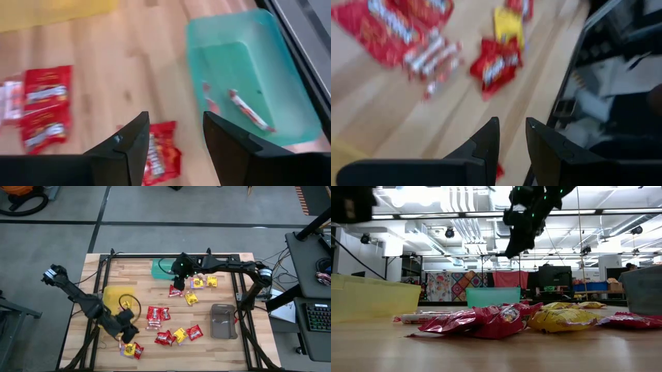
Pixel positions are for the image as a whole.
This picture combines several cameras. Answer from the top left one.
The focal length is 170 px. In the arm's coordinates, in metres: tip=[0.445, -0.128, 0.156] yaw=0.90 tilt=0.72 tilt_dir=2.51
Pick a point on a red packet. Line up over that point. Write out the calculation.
Red packet: pixel (161, 153)
Where the gripper would land: (175, 141)
Offset right in the image ~ -0.021 m
Offset up in the image ~ -0.018 m
Image right, in the arm's axes = (cos(yaw), sin(yaw)) = (cos(0.90), sin(0.90)) = (0.622, 0.783)
Image up, in the arm's axes = (-sin(yaw), cos(yaw)) = (-0.783, 0.622)
Move = offset right * image right + offset up * image up = -0.021 * (0.622, 0.783) + (-0.018) * (-0.783, 0.622) = (0.001, -0.028) m
New position = tip + move = (0.445, -0.128) + (0.001, -0.028) = (0.446, -0.156) m
Length of the move = sqrt(0.001**2 + (-0.028)**2) = 0.028 m
Already lined up (within 0.02 m)? 0.028 >= 0.02, so no
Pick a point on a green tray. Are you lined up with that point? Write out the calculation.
Green tray: pixel (248, 77)
Where the gripper would land: (175, 141)
Offset right in the image ~ 0.124 m
Offset up in the image ~ 0.101 m
Image right, in the arm's axes = (cos(yaw), sin(yaw)) = (cos(0.90), sin(0.90)) = (0.622, 0.783)
Image up, in the arm's axes = (-sin(yaw), cos(yaw)) = (-0.783, 0.622)
Move = offset right * image right + offset up * image up = 0.124 * (0.622, 0.783) + 0.101 * (-0.783, 0.622) = (-0.002, 0.160) m
New position = tip + move = (0.445, -0.128) + (-0.002, 0.160) = (0.443, 0.032) m
Length of the move = sqrt((-0.002)**2 + 0.160**2) = 0.160 m
Lined up (within 0.02 m)? 0.160 >= 0.02, so no
